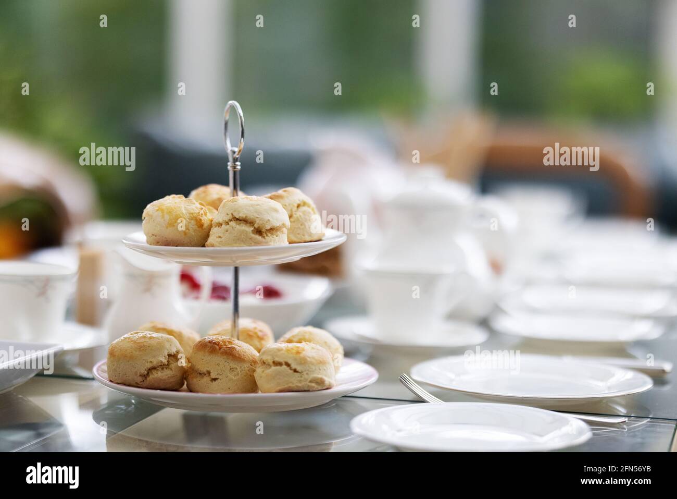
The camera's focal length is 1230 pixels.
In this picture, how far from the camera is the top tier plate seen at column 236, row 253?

roughly 87.8 centimeters

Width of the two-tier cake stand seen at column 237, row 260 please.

roughly 22.3 centimeters

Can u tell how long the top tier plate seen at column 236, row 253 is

roughly 16.1 centimeters

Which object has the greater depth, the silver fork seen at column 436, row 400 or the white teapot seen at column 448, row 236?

the white teapot

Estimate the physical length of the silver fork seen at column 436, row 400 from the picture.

roughly 17.9 centimeters

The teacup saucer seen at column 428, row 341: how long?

roughly 16.3 centimeters

